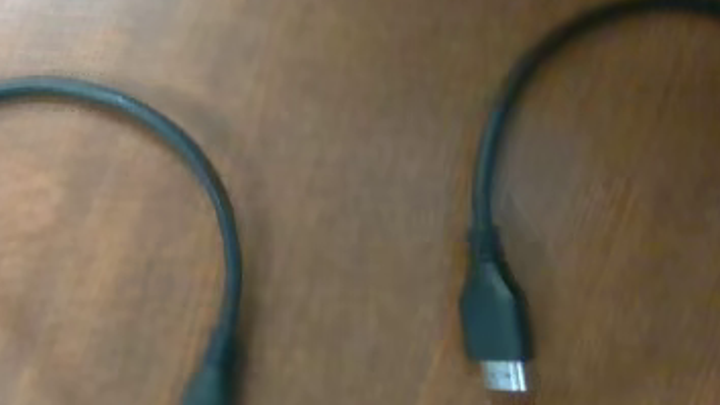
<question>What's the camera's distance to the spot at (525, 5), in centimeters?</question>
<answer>24.2</answer>
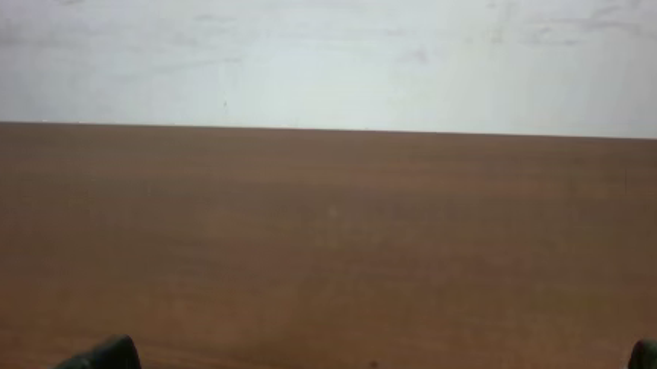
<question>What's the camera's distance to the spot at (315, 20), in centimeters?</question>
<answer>59.9</answer>
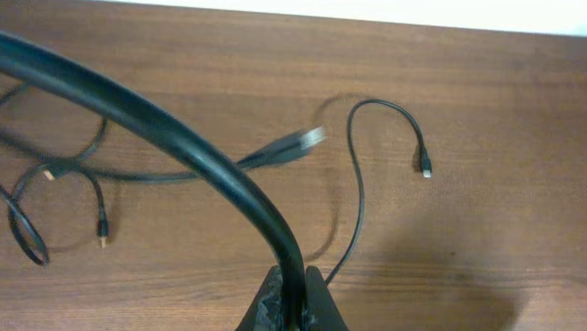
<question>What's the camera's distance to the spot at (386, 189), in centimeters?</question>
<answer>44.6</answer>
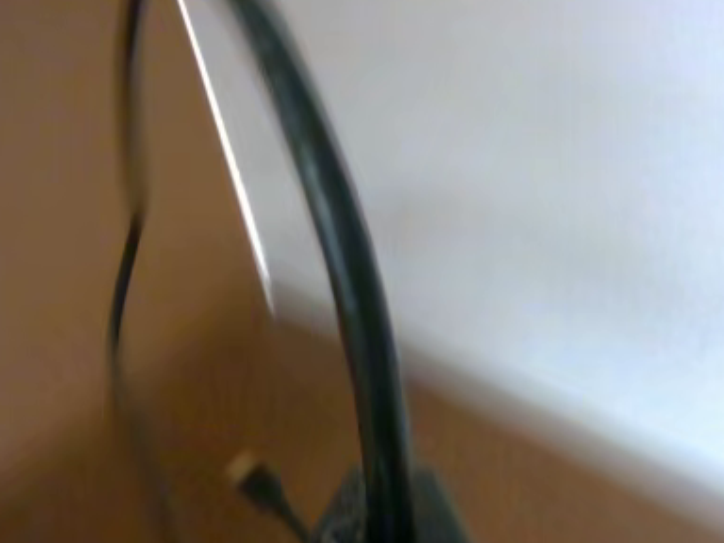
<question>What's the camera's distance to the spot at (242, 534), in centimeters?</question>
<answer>39.9</answer>
